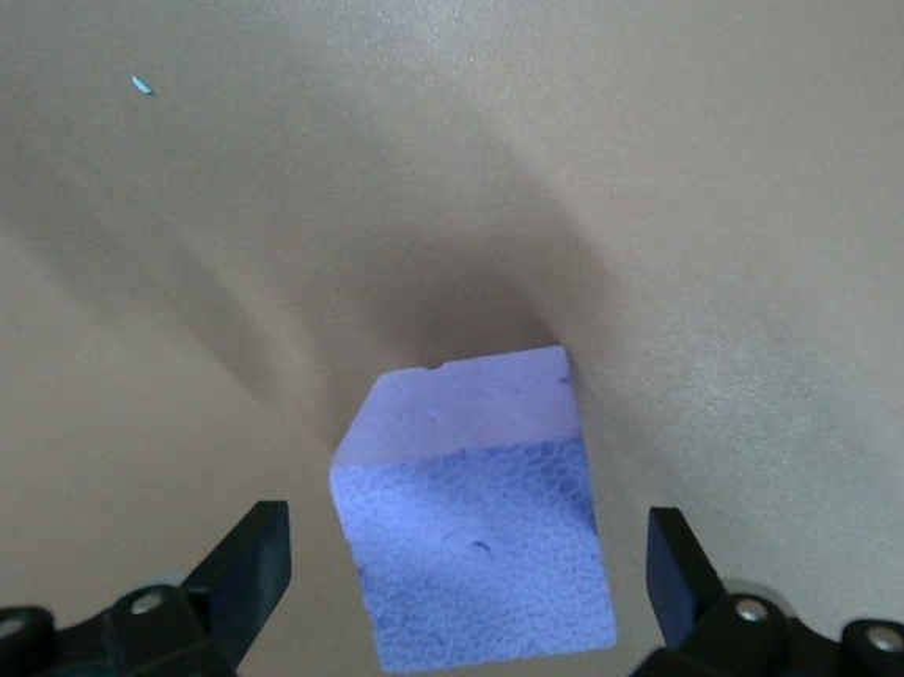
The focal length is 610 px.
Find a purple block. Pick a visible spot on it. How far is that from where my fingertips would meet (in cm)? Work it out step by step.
Where the fingertips would meet: at (469, 536), depth: about 16.4 cm
Purple block: at (463, 481), depth: about 13.7 cm
Ahead = object depth - fingertip depth = 13.7 - 16.4 = -2.7 cm
Right of the fingertips: about 0.0 cm
Down from the fingertips: about -2.3 cm
Total distance = sqrt(ahead^2 + right^2 + down^2) = sqrt((-2.7)^2 + 0.0^2 + (-2.3)^2) = 3.5 cm
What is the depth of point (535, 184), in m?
0.178
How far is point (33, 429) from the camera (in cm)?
20.3
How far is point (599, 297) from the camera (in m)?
0.186
